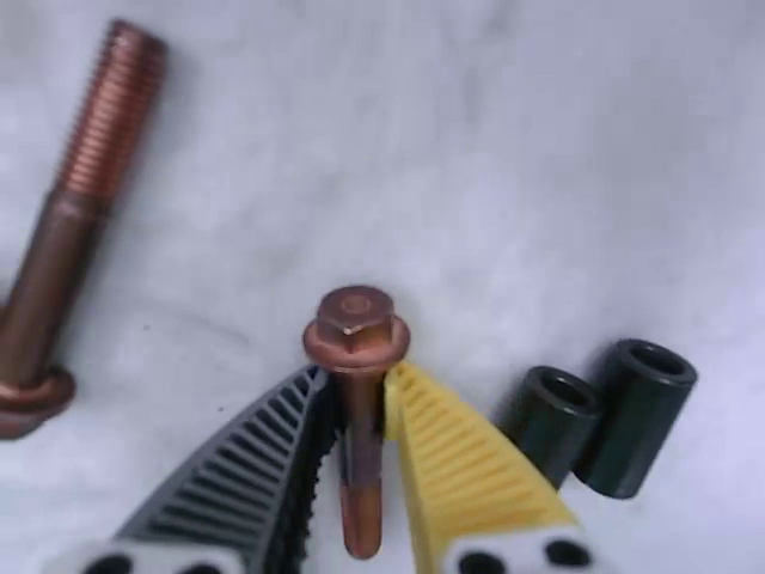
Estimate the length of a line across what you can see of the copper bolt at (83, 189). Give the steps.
Actual span ≈ 7.5 cm
Edges: (13, 437), (130, 24)
Span in pixels = √((130 − 13)² + (437 − 24)²) = 429 px
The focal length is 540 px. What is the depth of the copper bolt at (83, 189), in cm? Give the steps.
Depth = focal length × actual span ÷ span in pixels = 540 × 7.5 ÷ 429 = 9.4 cm
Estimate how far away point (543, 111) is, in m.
0.102
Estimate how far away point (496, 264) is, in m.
0.114
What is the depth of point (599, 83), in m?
0.101
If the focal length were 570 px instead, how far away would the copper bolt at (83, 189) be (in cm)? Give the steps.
Depth = focal length × actual span ÷ span in pixels = 570 × 7.5 ÷ 429 = 10.0 cm
